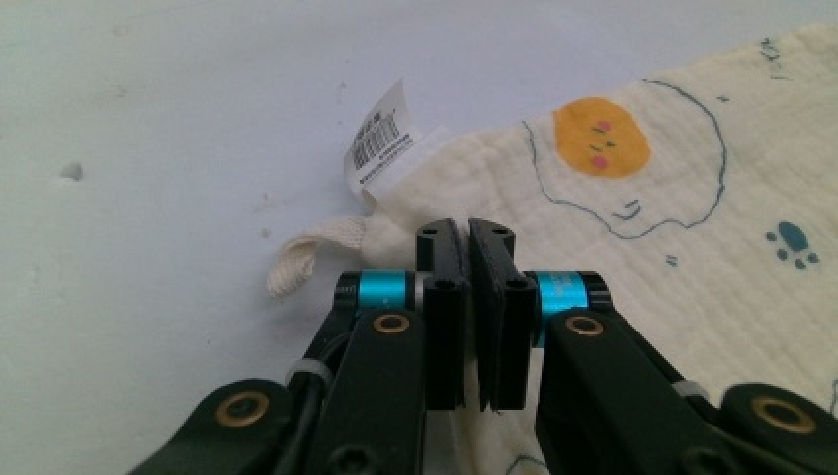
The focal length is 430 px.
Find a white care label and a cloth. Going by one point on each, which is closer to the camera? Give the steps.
White care label: at (388, 137), depth ≈ 10.9 cm
Cloth: at (661, 187), depth ≈ 14.3 cm
Compare the depths: 10.9 < 14.3
Closer to the camera: white care label
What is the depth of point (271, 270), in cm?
11.3
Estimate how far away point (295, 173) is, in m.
0.13
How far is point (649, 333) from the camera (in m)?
0.12
